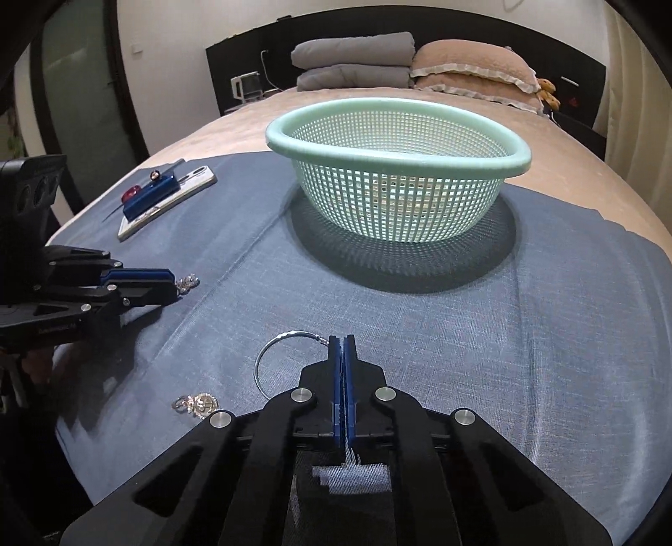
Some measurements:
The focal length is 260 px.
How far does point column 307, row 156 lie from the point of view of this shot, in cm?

12.0 cm

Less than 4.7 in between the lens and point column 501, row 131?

no

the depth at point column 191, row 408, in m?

0.106 m

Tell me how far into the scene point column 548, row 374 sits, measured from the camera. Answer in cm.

9.7 cm

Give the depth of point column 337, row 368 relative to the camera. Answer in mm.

95 mm

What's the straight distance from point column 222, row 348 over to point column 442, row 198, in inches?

5.8 in

